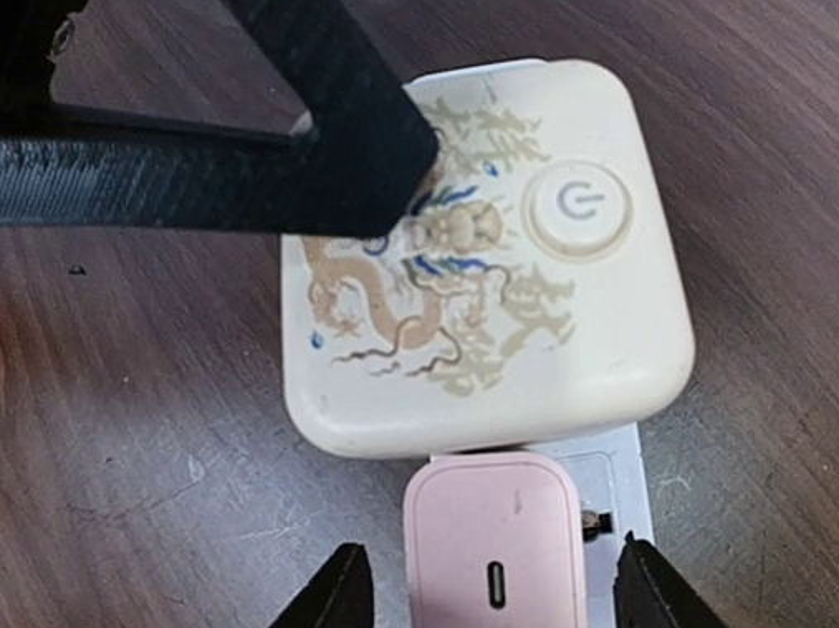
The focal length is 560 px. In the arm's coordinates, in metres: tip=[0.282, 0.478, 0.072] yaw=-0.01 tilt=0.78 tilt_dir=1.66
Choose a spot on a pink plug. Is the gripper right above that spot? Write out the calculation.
Pink plug: at (493, 549)
Spot straight below the gripper: (493, 573)
Gap right in the image ≈ 0.001 m
Gap up in the image ≈ 0.006 m
Image right, in the arm's axes = (cos(yaw), sin(yaw)) = (cos(-0.01), sin(-0.01)) = (1.000, -0.010)
Image up, in the arm's axes = (-sin(yaw), cos(yaw)) = (0.010, 1.000)
Move = gap right × image right + gap up × image up = 0.001 × (1.000, -0.010) + 0.006 × (0.010, 1.000) = (0.001, 0.006) m
Goal = tip + move = (0.282, 0.478) + (0.001, 0.006) = (0.283, 0.484) m
Length of the move = √(0.001² + 0.006²) = 0.006 m
Lined up (within 0.02 m)? 0.006 < 0.02, so yes
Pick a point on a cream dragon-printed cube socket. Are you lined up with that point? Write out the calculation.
Cream dragon-printed cube socket: at (493, 276)
Spot straight below the gripper: (493, 573)
Gap right in the image ≈ 0.005 m
Gap up in the image ≈ 0.043 m
Image right, in the arm's axes = (cos(yaw), sin(yaw)) = (cos(-0.01), sin(-0.01)) = (1.000, -0.010)
Image up, in the arm's axes = (-sin(yaw), cos(yaw)) = (0.010, 1.000)
Move = gap right × image right + gap up × image up = 0.005 × (1.000, -0.010) + 0.043 × (0.010, 1.000) = (0.005, 0.043) m
Goal = tip + move = (0.282, 0.478) + (0.005, 0.043) = (0.287, 0.521) m
Length of the move = √(0.005² + 0.043²) = 0.043 m
Lined up (within 0.02 m)? 0.043 ≥ 0.02, so no
